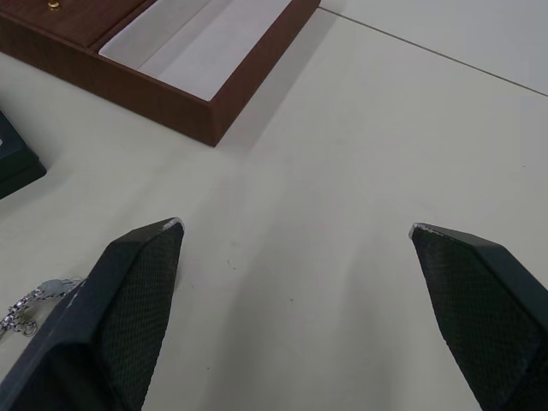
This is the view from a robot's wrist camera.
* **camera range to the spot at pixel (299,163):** 0.167 metres
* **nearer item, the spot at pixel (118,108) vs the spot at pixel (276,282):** the spot at pixel (276,282)
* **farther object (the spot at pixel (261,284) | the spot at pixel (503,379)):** the spot at pixel (261,284)
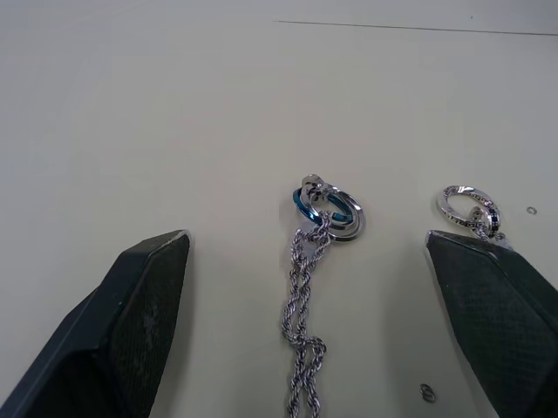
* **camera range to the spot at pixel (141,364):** 0.065 metres
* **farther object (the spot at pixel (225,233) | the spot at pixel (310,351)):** the spot at pixel (225,233)
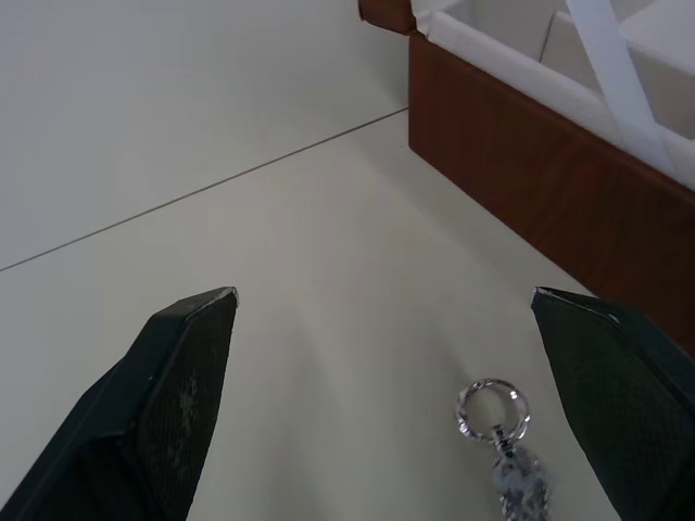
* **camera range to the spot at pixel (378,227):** 0.175 metres
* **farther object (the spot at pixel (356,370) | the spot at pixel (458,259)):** the spot at pixel (458,259)
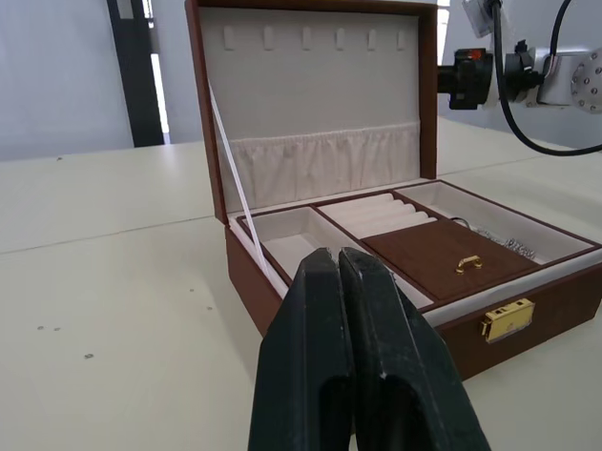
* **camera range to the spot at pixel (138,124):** 0.831 metres
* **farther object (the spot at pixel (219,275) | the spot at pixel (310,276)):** the spot at pixel (219,275)
